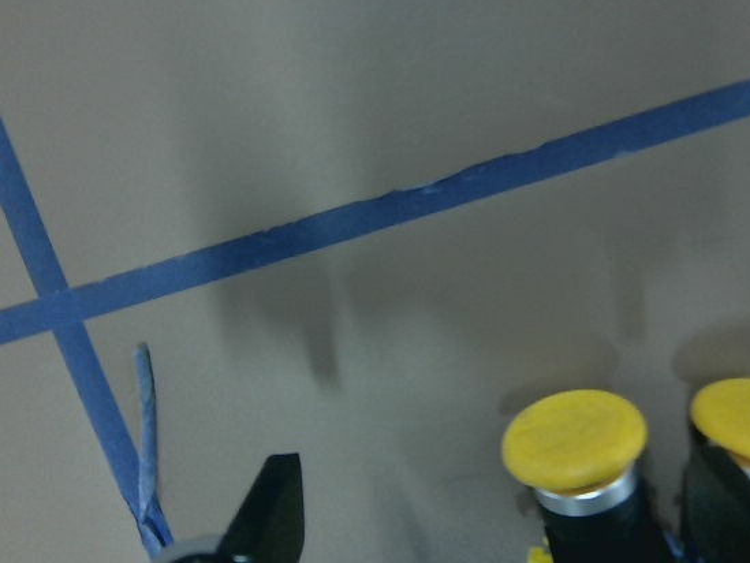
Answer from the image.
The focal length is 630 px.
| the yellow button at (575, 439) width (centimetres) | 3.9 |
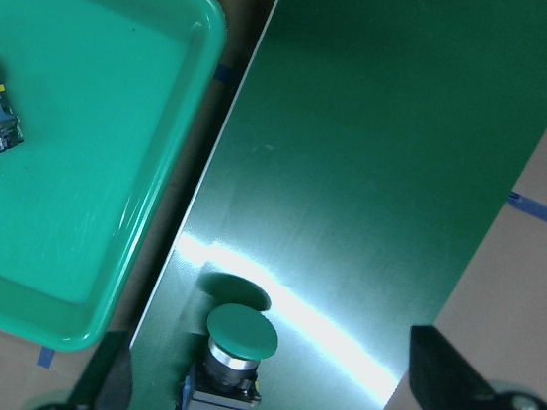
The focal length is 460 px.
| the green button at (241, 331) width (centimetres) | 3.9 |
